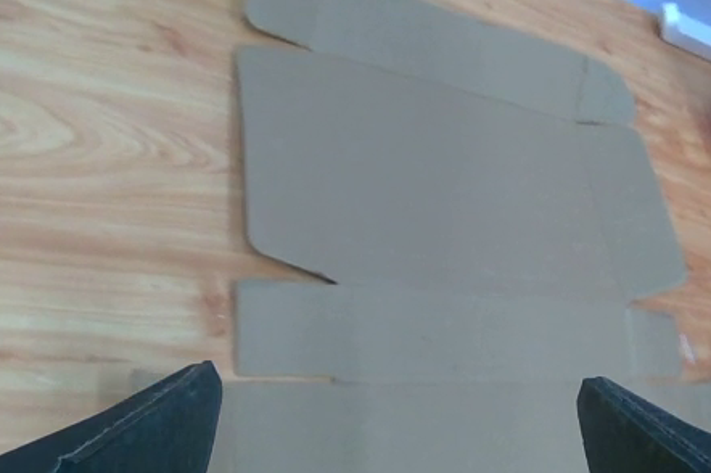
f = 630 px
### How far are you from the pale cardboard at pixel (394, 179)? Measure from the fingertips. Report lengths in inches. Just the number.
12.4

